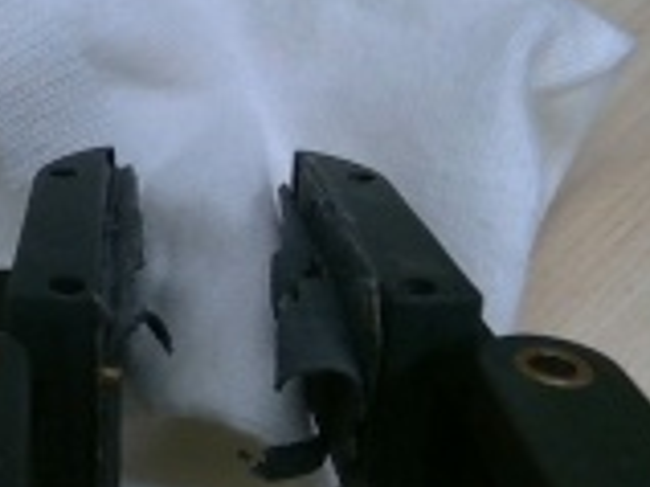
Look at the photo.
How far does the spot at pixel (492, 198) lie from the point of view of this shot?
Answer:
about 114 millimetres
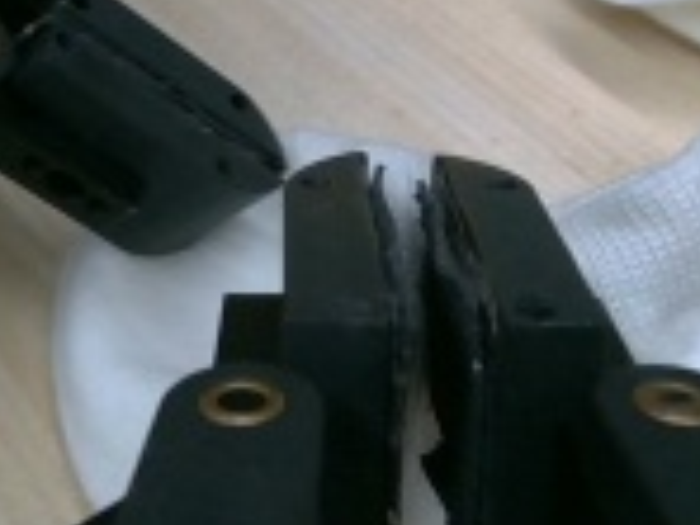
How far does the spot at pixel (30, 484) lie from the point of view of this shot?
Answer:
about 143 millimetres
